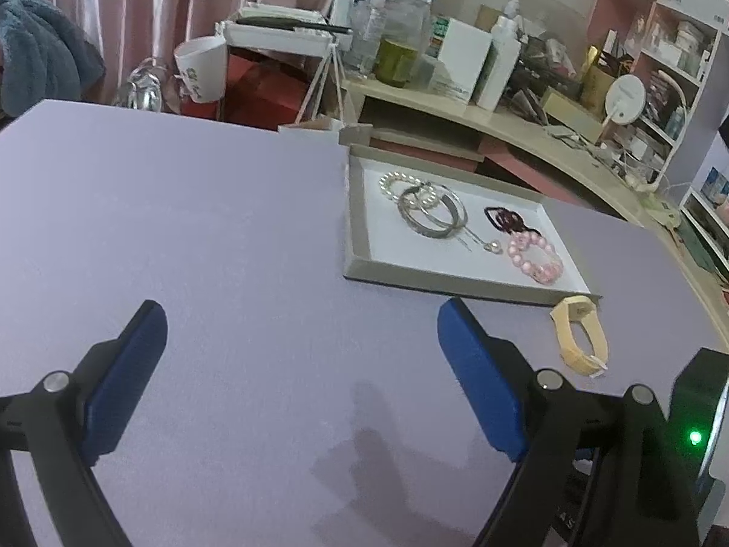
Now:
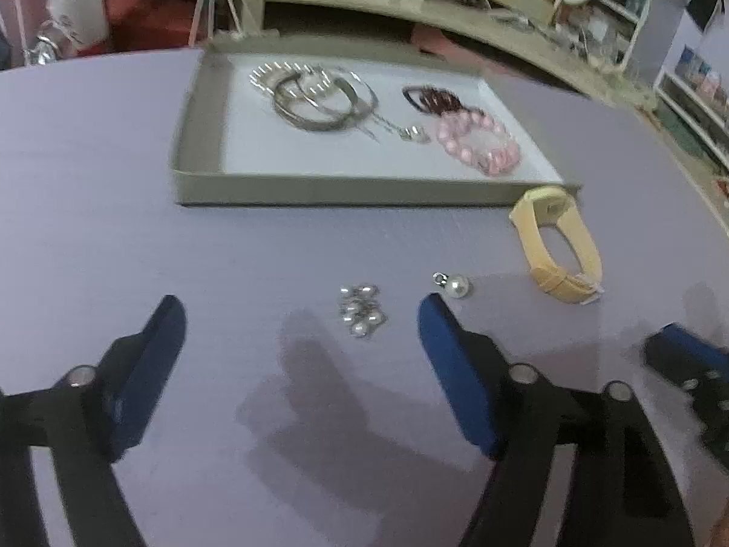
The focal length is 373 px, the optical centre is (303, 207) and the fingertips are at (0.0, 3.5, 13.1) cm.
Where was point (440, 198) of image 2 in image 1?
[506, 296]
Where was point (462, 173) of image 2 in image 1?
[522, 280]
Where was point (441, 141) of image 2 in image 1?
[510, 255]
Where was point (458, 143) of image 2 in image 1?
[521, 257]
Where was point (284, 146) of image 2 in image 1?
[406, 244]
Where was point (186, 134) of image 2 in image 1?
[348, 225]
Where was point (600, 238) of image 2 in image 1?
[610, 334]
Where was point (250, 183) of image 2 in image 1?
[386, 269]
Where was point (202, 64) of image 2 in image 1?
[348, 165]
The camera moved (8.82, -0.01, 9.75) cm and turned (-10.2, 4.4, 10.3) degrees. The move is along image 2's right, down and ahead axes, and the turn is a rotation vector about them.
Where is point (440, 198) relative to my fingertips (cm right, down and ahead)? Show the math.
In image 1: (506, 296)
Lens distortion: too large to triangulate
Estimated depth ≈ 22.6 cm
Right of the camera ≈ 8.7 cm
Down from the camera ≈ -0.6 cm
Offset = (right, down, depth) - fingertips = (8.7, -0.6, 22.6) - (0.0, 3.5, 13.1) = (8.7, -4.1, 9.5) cm
Between the fingers? no
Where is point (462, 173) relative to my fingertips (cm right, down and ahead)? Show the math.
In image 1: (522, 280)
Lens distortion: too large to triangulate
Estimated depth ≈ 26.5 cm
Right of the camera ≈ 12.1 cm
Down from the camera ≈ -2.6 cm
Offset = (right, down, depth) - fingertips = (12.1, -2.6, 26.5) - (0.0, 3.5, 13.1) = (12.1, -6.1, 13.4) cm
Between the fingers? no
